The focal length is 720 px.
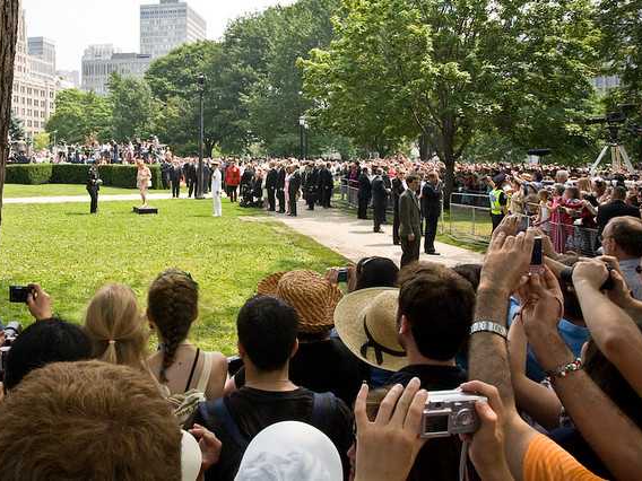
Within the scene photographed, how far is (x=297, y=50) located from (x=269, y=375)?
191ft

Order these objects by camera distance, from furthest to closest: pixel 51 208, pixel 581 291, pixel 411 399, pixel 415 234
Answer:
pixel 51 208 → pixel 415 234 → pixel 581 291 → pixel 411 399

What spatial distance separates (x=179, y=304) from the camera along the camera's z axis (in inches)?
158

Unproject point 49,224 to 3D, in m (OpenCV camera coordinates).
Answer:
(-7.96, -0.48, 21.12)

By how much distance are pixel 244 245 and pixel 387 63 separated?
14.9 metres

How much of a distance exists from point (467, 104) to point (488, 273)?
26807 millimetres

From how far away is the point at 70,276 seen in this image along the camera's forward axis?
41.9ft

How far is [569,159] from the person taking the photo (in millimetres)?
33395

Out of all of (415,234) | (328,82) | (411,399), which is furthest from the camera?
(328,82)

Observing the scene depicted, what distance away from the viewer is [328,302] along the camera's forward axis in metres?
4.07

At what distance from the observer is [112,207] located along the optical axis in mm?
27870

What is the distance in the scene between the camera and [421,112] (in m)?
31.0

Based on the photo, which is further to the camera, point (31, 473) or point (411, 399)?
point (411, 399)

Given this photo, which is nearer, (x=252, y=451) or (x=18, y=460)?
(x=18, y=460)

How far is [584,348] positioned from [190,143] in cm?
7511

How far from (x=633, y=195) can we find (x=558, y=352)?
12.3m

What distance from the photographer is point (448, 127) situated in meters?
31.2

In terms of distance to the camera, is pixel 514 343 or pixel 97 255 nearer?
pixel 514 343

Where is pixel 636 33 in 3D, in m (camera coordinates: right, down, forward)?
(12.37, -8.12, 28.53)

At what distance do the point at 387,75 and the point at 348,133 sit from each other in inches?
325

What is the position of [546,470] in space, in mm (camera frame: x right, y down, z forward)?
(610, 622, 1968)

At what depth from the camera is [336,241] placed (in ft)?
63.2

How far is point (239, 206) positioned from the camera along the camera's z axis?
30990 millimetres
